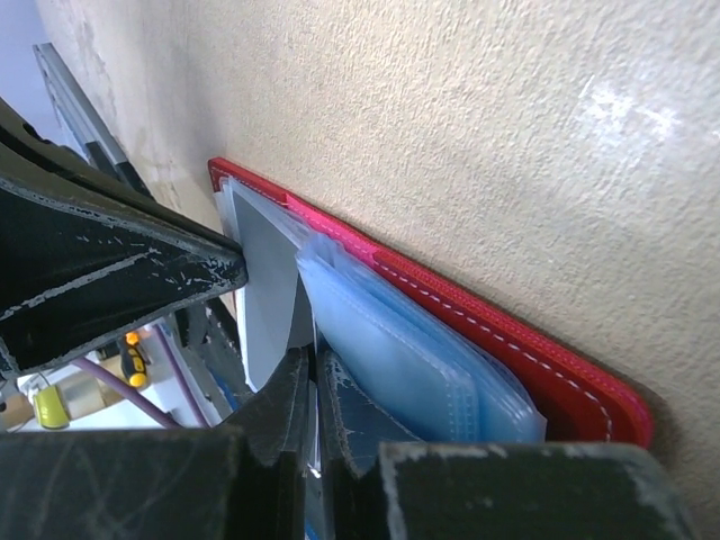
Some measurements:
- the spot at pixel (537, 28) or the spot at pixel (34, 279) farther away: spot at pixel (34, 279)
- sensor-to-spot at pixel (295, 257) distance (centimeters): 13.4
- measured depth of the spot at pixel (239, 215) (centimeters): 16.3
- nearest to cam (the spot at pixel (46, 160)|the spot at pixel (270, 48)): spot at pixel (270, 48)
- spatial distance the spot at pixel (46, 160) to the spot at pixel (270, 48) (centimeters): 8.0
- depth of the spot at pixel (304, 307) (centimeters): 14.3
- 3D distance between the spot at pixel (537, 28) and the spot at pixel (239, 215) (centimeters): 11.9
